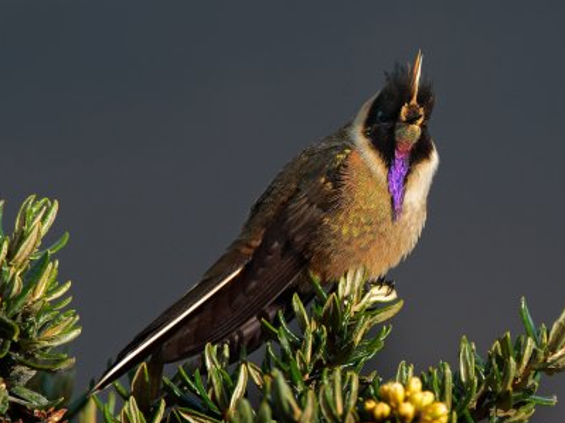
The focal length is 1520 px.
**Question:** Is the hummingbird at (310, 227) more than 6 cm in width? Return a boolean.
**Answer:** False

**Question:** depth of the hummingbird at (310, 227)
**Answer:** Maybe 346 mm.

